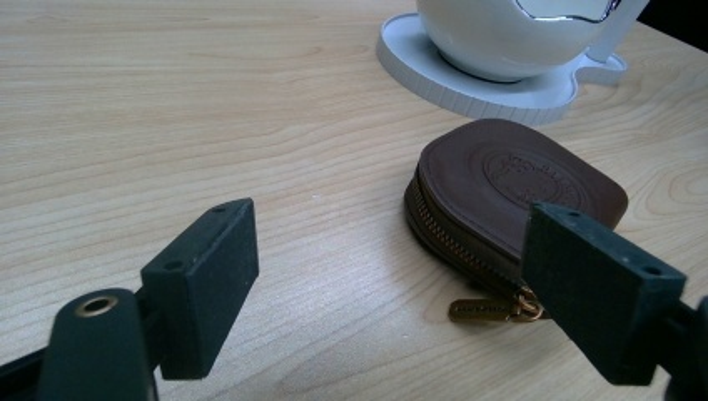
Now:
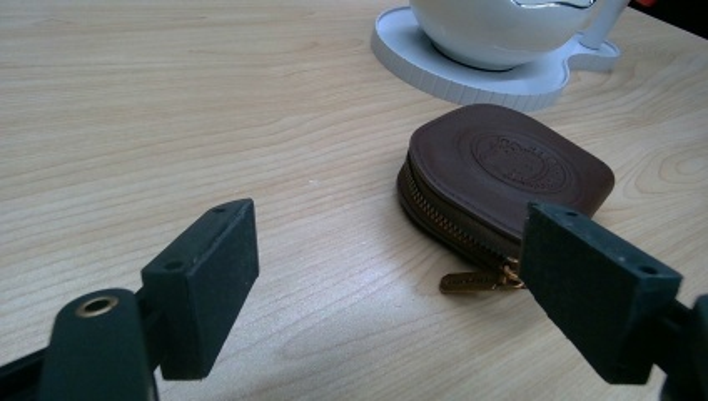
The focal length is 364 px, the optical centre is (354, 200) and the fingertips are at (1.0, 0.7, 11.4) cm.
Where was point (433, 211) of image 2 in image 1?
[443, 234]
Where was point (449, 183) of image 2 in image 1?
[461, 205]
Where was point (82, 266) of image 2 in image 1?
[69, 287]
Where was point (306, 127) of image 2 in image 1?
[309, 138]
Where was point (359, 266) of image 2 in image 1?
[365, 290]
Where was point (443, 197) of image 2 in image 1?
[454, 220]
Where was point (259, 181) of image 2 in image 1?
[260, 195]
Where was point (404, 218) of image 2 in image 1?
[412, 237]
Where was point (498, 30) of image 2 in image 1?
[507, 42]
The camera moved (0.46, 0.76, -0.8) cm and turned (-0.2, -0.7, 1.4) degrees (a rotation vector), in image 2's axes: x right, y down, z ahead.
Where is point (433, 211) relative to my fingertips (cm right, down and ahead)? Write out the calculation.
In image 1: (443, 234)
Lens distortion: small
Corrected for the turn = (443, 234) rotated by (0.2, 0.7, -1.4) degrees = (448, 231)
Parallax in y = 231 - 211 = 20 px
Pixels from centre = 231 - 200 = 31 px
Depth = (focal length * move down - pixels from centre * move ahead) / parallax = (364 * 0.76 - 31 * (-0.8)) / 20 = (276.64 - (-24.8)) / 20 = 301.44 / 20 = 15.1 cm
Right of the camera = (x - centre x) * depth / focal length = (433 - 354) * 15.1 / 364 = 3.3 cm
Down from the camera = (y - centre y) * depth / focal length = (211 - 200) * 15.1 / 364 = 0.5 cm
From the fingertips = (right, down, depth) - fingertips = (3.3, 0.5, 15.1) - (1.0, 0.7, 11.4) = (2.3, -0.2, 3.7) cm
Would the fingertips close on that exact spot? no
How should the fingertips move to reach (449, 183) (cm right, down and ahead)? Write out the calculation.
In image 1: (461, 205)
Lens distortion: small
Corrected for the turn = (461, 205) rotated by (0.2, 0.7, -1.4) degrees = (466, 201)
Parallax in y = 201 - 183 = 18 px
Pixels from centre = 201 - 200 = 1 px
Depth = (focal length * move down - pixels from centre * move ahead) / parallax = (364 * 0.76 - 1 * (-0.8)) / 18 = (276.64 - (-0.8)) / 18 = 277.44 / 18 = 15.4 cm
Right of the camera = (x - centre x) * depth / focal length = (449 - 354) * 15.4 / 364 = 4.0 cm
Down from the camera = (y - centre y) * depth / focal length = (183 - 200) * 15.4 / 364 = -0.7 cm
From the fingertips = (right, down, depth) - fingertips = (4.0, -0.7, 15.4) - (1.0, 0.7, 11.4) = (3.0, -1.4, 4.0) cm
Would the fingertips close on that exact spot? no
